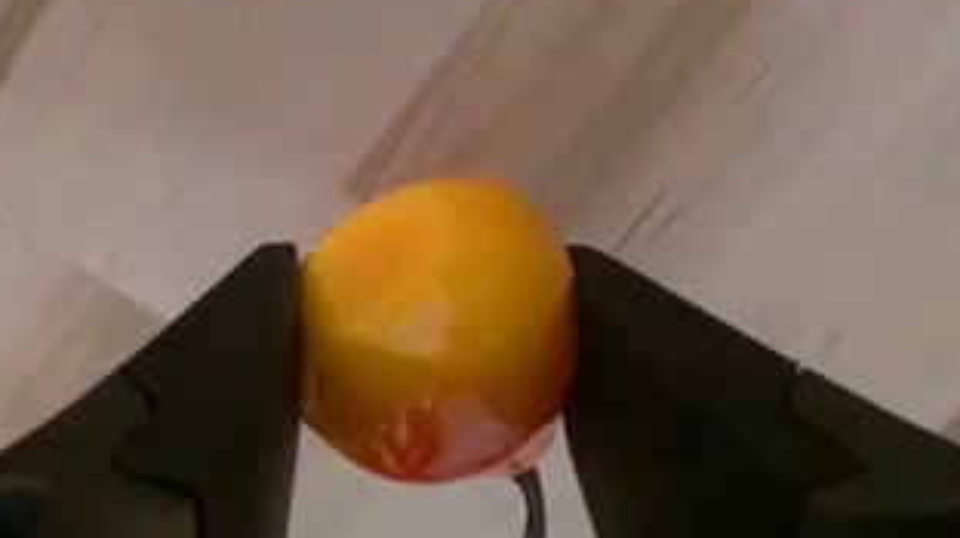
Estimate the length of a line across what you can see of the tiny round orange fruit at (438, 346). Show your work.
Physical size ≈ 2.9 cm
Endpoints: (438, 179), (438, 481)
Size in the image = 481 − 179 = 302 px
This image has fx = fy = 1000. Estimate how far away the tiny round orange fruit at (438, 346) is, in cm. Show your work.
Distance from the camera = focal length × physical size / size in the image = 1000 × 2.9 / 302 = 9.6 cm
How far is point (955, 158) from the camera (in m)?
0.126
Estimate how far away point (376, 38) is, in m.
0.119
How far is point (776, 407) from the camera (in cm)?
6.9
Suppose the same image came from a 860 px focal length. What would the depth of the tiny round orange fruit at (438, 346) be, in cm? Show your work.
Distance from the camera = focal length × physical size / size in the image = 860 × 2.9 / 302 = 8.3 cm
